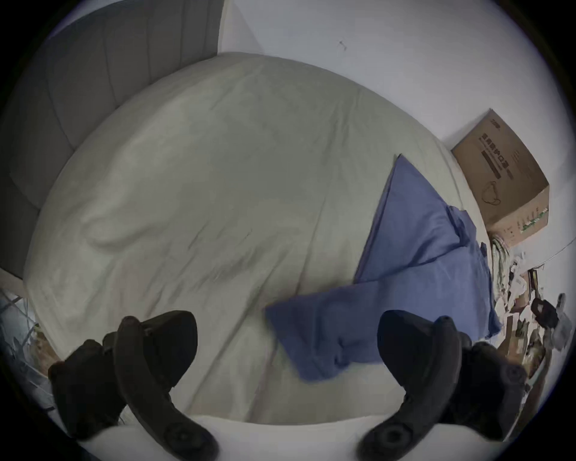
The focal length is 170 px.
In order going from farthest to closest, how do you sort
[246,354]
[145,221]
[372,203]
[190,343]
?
[372,203] → [145,221] → [246,354] → [190,343]

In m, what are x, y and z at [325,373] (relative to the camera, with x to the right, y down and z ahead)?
(0.037, 0.140, 0.127)

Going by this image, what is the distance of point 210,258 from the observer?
15.1 cm

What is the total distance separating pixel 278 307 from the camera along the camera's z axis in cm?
14.6

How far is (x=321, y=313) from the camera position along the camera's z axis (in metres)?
0.150

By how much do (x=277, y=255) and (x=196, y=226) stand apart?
0.089m

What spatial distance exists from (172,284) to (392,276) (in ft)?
0.810

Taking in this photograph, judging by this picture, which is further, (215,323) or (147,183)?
(147,183)

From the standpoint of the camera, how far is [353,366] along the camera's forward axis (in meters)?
0.137

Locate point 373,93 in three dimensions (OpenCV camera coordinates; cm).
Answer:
(41.2, -67.0, 57.8)

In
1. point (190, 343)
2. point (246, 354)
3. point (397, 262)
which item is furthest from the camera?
point (397, 262)

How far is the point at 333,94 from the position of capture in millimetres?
395

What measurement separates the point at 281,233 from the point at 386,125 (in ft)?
1.650

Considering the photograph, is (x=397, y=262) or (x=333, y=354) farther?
(x=397, y=262)

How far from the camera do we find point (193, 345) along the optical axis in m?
0.069

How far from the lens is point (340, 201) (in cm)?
21.6

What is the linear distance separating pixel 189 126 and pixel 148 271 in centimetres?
23.0

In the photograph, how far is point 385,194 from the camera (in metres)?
0.246

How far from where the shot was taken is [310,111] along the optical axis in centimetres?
30.1

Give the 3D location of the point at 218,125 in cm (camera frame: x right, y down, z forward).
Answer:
(-11.2, -17.0, 22.6)

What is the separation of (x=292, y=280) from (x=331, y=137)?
25.7cm

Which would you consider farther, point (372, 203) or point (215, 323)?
point (372, 203)

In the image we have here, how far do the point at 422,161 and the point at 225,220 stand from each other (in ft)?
1.770
